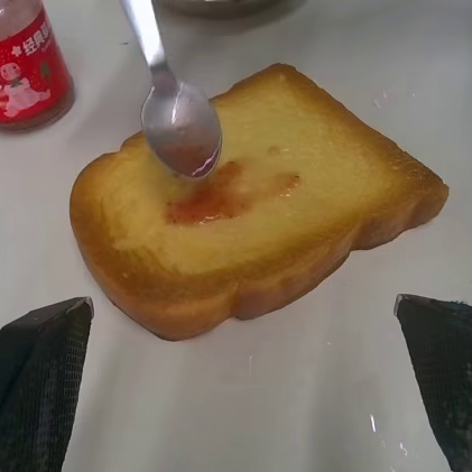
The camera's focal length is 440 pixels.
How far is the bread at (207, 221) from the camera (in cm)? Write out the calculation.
Real size ≈ 13.2 cm
Opposite edges: (100, 285), (367, 126)
Size in the image = √((367 - 100)² + (285 - 126)²) = 311 px
Distance from the camera = focal length · real size / size in the image = 440 · 13.2 / 311 = 18.7 cm
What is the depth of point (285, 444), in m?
0.144
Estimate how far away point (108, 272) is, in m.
0.163
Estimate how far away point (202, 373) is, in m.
0.160
